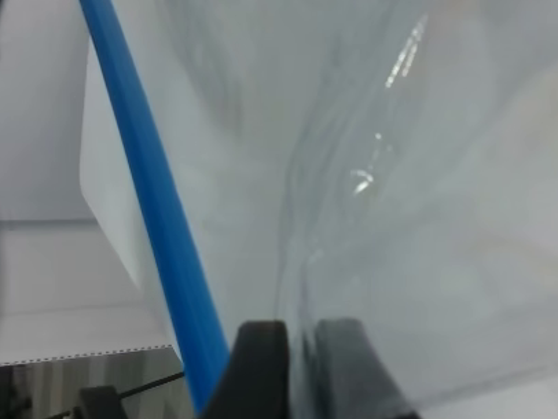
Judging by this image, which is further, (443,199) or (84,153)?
(84,153)

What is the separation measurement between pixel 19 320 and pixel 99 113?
761 mm

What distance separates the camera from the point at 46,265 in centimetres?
138.1

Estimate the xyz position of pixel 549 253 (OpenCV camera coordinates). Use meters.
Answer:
(0.085, 0.014, 0.268)

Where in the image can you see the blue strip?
[131,136]

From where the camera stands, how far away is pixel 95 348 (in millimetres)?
1496

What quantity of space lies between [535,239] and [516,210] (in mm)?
12

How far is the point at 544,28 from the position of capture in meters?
0.273

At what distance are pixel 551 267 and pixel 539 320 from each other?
0.058 feet

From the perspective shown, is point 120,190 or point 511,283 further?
point 120,190

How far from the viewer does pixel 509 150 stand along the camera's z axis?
28.2cm

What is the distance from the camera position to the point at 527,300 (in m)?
0.272

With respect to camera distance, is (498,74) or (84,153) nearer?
(498,74)

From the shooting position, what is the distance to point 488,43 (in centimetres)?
29.1

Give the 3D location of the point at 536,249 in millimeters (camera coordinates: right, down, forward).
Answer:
(83, 13, 271)

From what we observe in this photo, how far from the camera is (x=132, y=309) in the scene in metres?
1.485

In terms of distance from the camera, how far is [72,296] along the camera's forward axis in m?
1.425

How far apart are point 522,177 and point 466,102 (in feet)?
0.121
